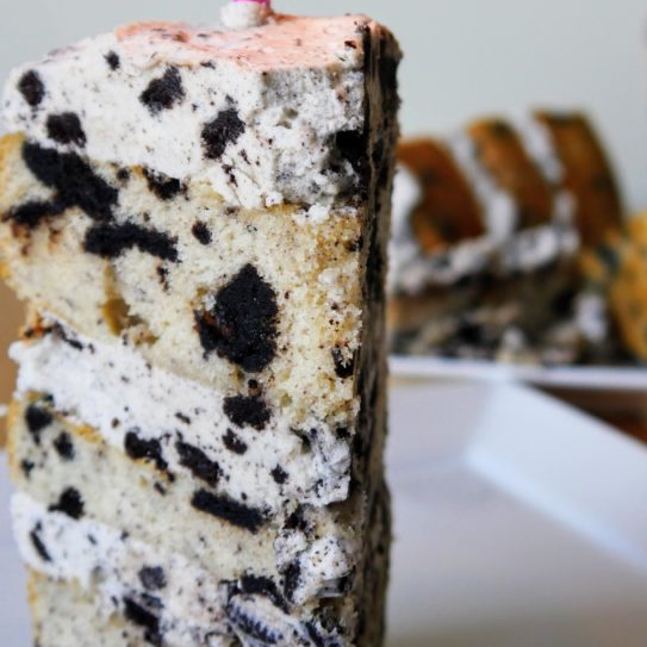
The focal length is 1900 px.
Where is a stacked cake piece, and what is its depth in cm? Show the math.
Position in the image: (504, 241)
Edge pixels: (460, 356), (551, 112)
Size in pixels = sqrt((551 - 460)^2 + (356 - 112)^2) = 260 px
True size ≈ 6.9 cm
Distance = focal length * true size / size in pixels = 1900 * 6.9 / 260 = 50.4 cm
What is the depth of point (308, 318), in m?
0.26
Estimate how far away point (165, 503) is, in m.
0.28
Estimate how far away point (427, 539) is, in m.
0.38
